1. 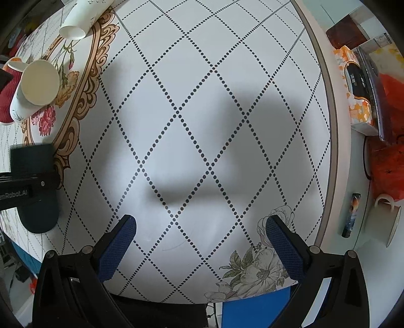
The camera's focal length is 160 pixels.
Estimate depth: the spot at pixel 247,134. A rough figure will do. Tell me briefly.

Its depth is about 138 mm.

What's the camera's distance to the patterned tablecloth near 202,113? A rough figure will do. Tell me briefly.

About 132 mm from the camera.

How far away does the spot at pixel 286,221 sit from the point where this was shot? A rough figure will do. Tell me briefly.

Maybe 155 mm.

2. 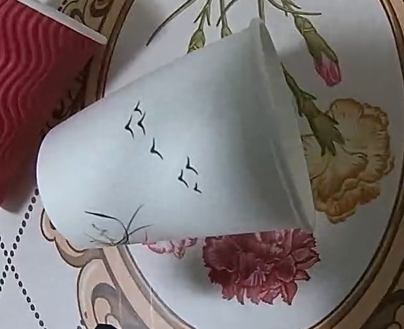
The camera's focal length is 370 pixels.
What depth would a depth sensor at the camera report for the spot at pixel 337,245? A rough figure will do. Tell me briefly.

Looks like 143 mm.

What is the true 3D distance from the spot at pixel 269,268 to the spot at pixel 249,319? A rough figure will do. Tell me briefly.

Roughly 24 mm.

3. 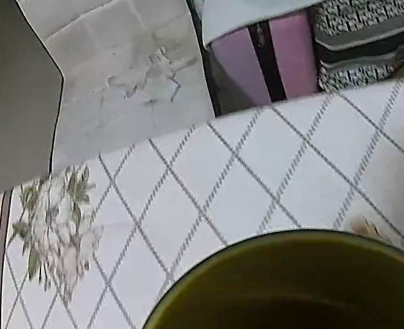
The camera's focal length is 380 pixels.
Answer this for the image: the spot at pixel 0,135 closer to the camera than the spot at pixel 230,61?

Nope

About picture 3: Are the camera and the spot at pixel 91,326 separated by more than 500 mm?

Nope

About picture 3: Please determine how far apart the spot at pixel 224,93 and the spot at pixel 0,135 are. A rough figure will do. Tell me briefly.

Around 1430 mm, point to point.

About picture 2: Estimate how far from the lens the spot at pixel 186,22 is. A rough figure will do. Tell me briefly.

It's 170 mm away.

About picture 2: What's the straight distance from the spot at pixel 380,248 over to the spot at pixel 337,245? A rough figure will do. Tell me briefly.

About 19 mm, straight-line.

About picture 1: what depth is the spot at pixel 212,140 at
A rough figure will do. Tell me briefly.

Roughly 136 mm from the viewpoint.

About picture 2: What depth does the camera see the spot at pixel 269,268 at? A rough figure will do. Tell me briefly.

About 149 mm.

